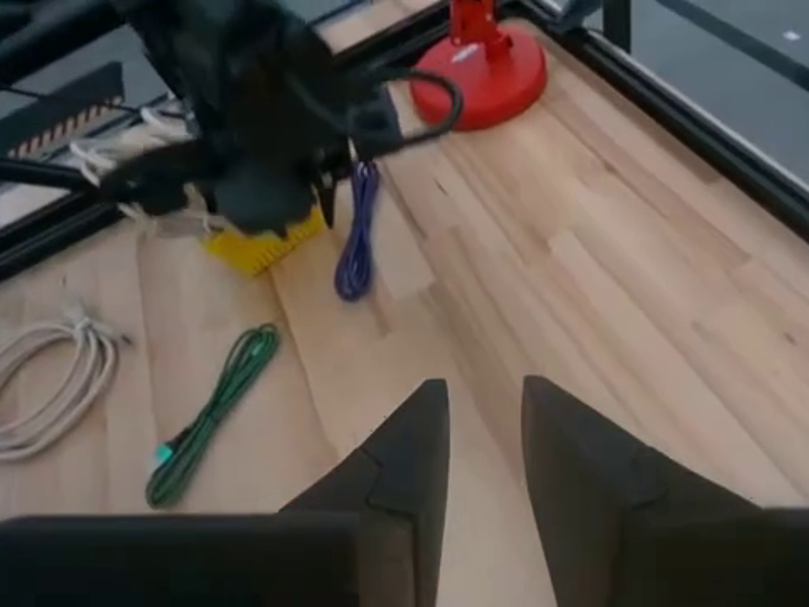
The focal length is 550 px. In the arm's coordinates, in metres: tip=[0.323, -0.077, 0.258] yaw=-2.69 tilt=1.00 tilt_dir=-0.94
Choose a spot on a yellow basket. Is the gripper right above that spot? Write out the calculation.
Yellow basket: at (250, 253)
Where the gripper would land: (574, 595)
Error right in the image ≈ -0.251 m
Error up in the image ≈ 0.285 m
Image right, in the arm's axes = (cos(yaw), sin(yaw)) = (cos(-2.69), sin(-2.69)) = (-0.900, -0.436)
Image up, in the arm's axes = (-sin(yaw), cos(yaw)) = (0.436, -0.900)
Move = error right × image right + error up × image up = -0.251 × (-0.900, -0.436) + 0.285 × (0.436, -0.900) = (0.350, -0.147) m
Target = tip + move = (0.323, -0.077) + (0.350, -0.147) = (0.673, -0.224) m
Length of the move = √(0.350² + (-0.147)²) = 0.380 m
Lined up (within 0.02 m)? 0.380 ≥ 0.02, so no
